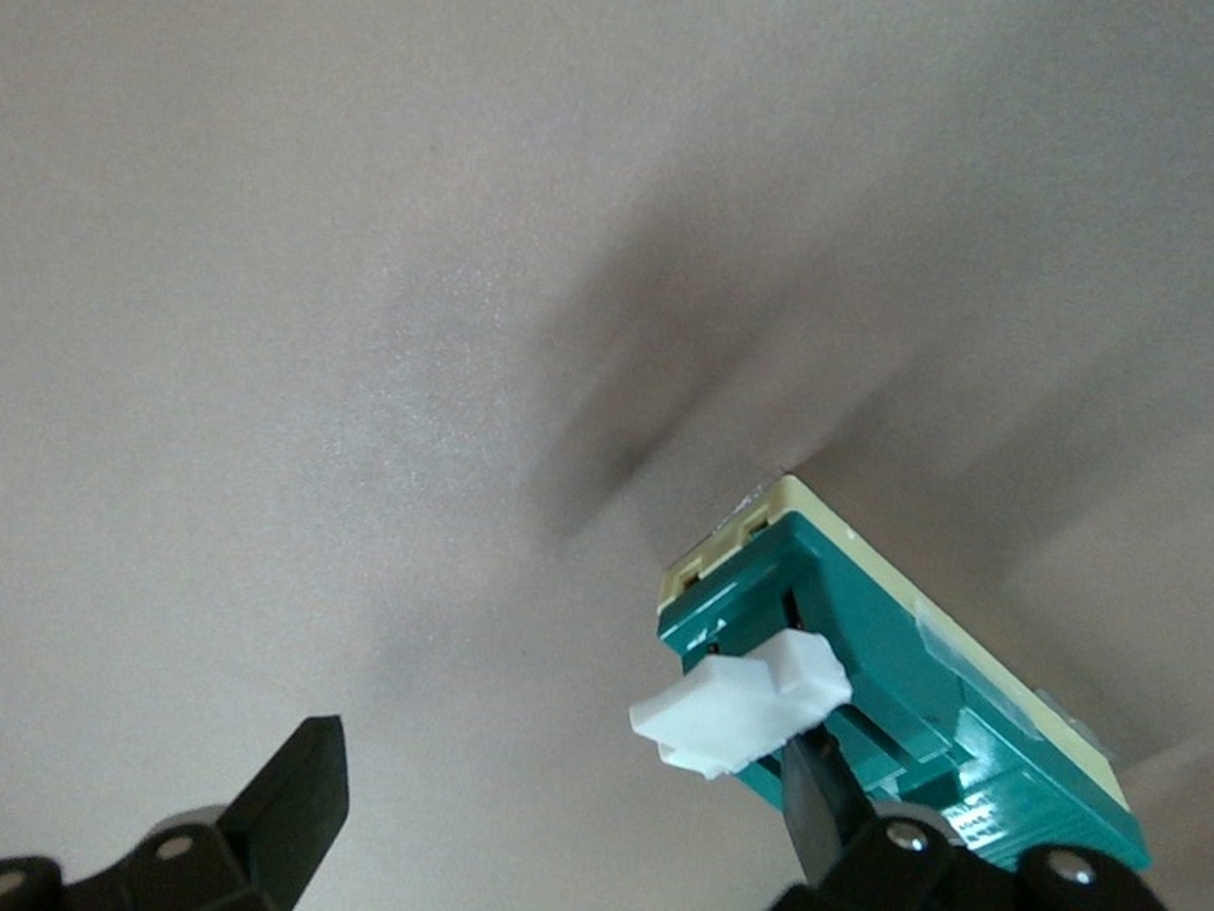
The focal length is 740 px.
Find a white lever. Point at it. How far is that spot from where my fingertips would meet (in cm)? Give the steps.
Where the fingertips would meet: at (563, 725), depth ≈ 16.4 cm
White lever: at (742, 703), depth ≈ 13.3 cm
Forward = object depth - fingertip depth = 13.3 - 16.4 = -3.1 cm
Right of the fingertips ≈ 3.5 cm
Down from the fingertips ≈ -1.5 cm
Total distance = sqrt(forward^2 + right^2 + down^2) = sqrt((-3.1)^2 + 3.5^2 + (-1.5)^2) = 4.9 cm
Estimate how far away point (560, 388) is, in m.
0.170
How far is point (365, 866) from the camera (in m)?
0.275
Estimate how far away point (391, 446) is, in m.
0.186
